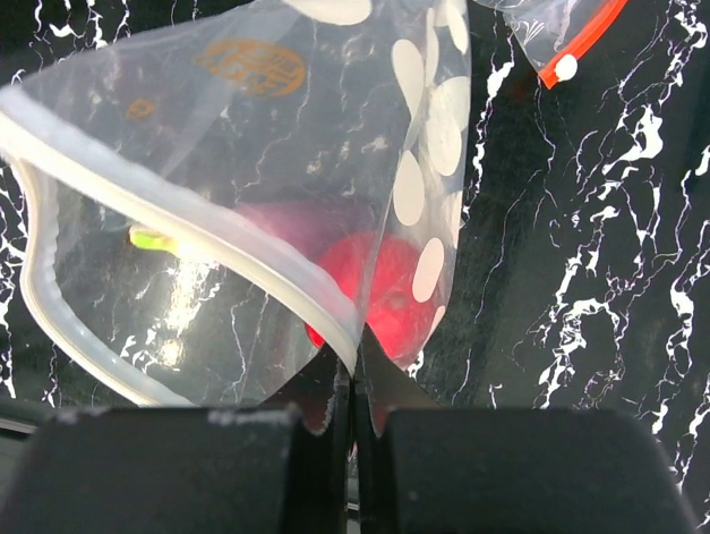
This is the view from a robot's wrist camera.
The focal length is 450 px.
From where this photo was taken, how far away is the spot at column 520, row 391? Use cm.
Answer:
Roughly 38.1 centimeters
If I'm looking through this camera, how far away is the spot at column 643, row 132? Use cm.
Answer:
Roughly 33.7 centimeters
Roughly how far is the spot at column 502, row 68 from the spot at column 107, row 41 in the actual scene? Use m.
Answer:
Roughly 0.291 meters
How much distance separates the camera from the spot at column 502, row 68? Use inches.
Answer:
Roughly 12.9 inches
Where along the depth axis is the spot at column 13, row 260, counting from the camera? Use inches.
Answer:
Roughly 14.1 inches
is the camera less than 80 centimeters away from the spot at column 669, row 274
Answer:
Yes
